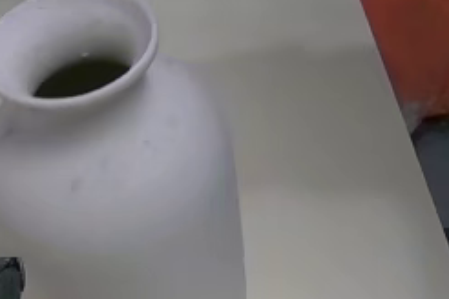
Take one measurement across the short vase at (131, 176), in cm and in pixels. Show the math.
Physical span ≈ 7.1 cm
Endpoints: (10, 243), (225, 126)
Span in the image = √((225 − 10)² + (243 − 126)²) = 245 px
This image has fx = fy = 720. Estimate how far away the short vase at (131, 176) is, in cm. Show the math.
Depth = focal length × physical span ÷ span in the image = 720 × 7.1 ÷ 245 = 20.9 cm
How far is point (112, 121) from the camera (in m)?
0.19
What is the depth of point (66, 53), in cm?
20.3
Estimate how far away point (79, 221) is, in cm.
19.1
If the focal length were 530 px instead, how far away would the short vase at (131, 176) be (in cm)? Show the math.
Depth = focal length × physical span ÷ span in the image = 530 × 7.1 ÷ 245 = 15.4 cm
